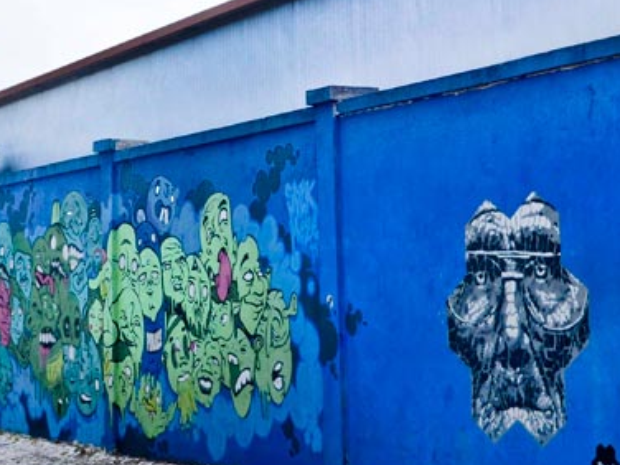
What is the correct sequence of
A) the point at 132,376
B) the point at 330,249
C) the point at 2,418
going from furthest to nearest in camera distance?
the point at 2,418 > the point at 132,376 > the point at 330,249

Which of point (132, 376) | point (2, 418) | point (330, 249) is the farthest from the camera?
point (2, 418)

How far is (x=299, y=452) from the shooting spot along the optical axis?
1223cm

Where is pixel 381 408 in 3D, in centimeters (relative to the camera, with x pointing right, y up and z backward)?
(58, -143, -1137)

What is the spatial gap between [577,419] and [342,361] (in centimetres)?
273

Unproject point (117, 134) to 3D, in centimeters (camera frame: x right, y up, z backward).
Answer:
(-258, 132, -1844)

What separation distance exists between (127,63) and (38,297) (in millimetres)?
3634

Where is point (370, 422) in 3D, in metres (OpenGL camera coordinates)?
(0.49, -1.56, -11.49)

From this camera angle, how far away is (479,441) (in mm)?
10397

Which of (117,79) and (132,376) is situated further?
(117,79)

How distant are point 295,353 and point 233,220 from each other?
5.14 feet

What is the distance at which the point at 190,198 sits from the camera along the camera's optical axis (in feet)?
45.1

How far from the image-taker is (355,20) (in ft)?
45.9

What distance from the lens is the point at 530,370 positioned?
1000 centimetres

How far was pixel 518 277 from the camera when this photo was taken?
10.1 metres

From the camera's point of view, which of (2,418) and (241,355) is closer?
(241,355)

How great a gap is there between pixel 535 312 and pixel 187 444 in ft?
16.0

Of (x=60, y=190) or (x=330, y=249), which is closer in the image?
(x=330, y=249)

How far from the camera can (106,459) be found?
1434 cm

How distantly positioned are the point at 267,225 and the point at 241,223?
1.40ft

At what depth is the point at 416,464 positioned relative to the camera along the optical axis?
36.2 feet

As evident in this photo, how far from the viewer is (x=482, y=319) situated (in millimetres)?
10418

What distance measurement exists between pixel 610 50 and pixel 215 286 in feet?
17.3
